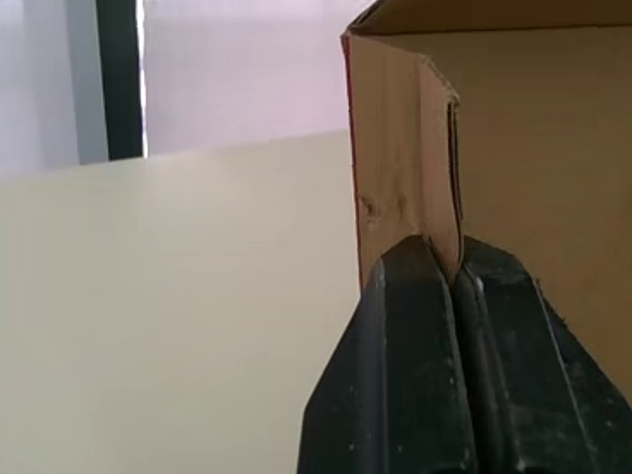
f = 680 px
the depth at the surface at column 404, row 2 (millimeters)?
about 109 millimeters
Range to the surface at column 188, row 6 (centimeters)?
about 73.2 centimeters
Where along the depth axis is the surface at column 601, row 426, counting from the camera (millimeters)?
about 61 millimeters
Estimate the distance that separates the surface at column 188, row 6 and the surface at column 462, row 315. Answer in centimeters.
about 72.4 centimeters
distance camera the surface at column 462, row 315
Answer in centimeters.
about 7.4 centimeters
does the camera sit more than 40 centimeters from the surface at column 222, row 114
yes
